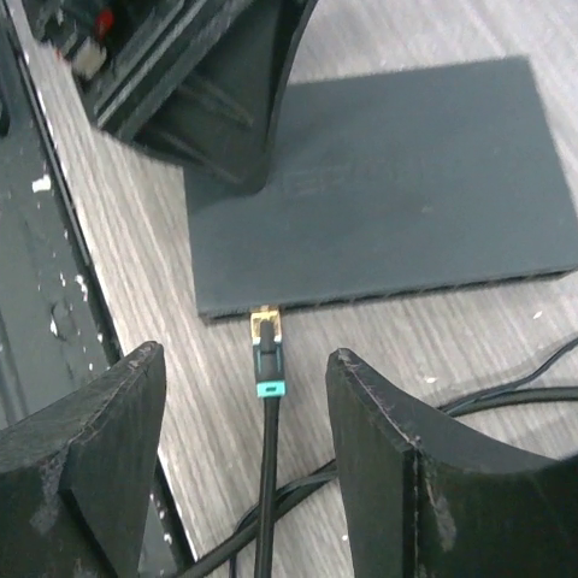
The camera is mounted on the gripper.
the switch distance from lens: 21.6 centimetres
the plug distance from viewpoint: 20.8 centimetres
length (the switch): 15.5 centimetres
line length the switch at column 388, row 181 to the plug at column 270, row 354: 8.7 centimetres
